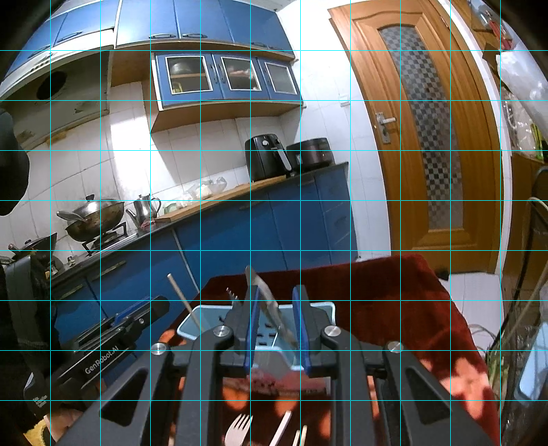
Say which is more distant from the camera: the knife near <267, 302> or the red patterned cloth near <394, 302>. Probably the red patterned cloth.
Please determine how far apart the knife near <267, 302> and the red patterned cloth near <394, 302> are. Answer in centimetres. roughly 23.2 cm
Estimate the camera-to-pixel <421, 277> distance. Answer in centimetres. Estimated at 33.1 cm.
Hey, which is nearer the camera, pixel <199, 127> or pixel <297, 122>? Pixel <199, 127> is closer to the camera.
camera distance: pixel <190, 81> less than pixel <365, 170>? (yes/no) Yes
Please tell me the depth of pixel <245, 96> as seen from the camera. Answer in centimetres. I'd say 105.0 cm.
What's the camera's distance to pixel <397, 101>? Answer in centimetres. I'd say 82.4 cm.
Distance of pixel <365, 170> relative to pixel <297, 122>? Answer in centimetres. Estimated: 67.4 cm.
